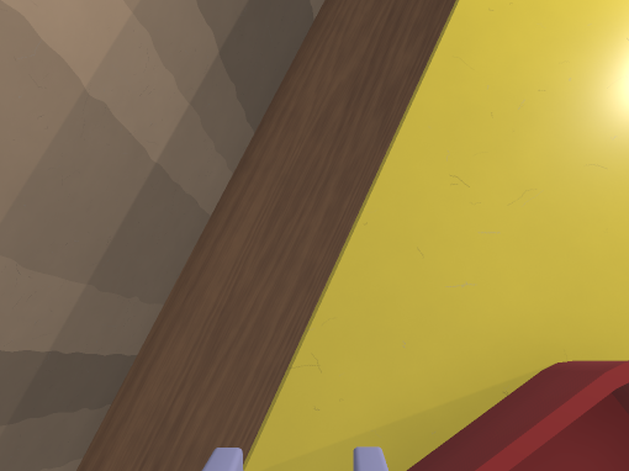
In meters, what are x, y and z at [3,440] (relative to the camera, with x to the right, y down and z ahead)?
(-0.393, 0.260, 0.656)

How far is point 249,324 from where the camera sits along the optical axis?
943 millimetres

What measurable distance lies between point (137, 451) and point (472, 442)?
83.3 cm

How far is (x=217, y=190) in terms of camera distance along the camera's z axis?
0.98 meters

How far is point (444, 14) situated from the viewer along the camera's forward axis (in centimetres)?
107.9

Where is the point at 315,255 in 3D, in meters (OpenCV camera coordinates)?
(0.002, 0.039, 0.967)

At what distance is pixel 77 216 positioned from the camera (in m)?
0.61

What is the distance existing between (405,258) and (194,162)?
24.73 inches

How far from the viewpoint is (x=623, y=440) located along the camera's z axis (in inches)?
9.49

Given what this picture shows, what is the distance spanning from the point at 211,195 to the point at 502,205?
0.75m

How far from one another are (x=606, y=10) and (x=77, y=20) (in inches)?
17.57

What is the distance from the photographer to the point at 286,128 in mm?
1036

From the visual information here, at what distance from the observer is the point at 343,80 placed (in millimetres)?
1055

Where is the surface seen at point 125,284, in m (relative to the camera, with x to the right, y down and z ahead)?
(-0.290, 0.075, 0.787)

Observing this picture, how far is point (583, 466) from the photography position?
24.0 cm

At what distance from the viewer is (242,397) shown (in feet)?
2.99
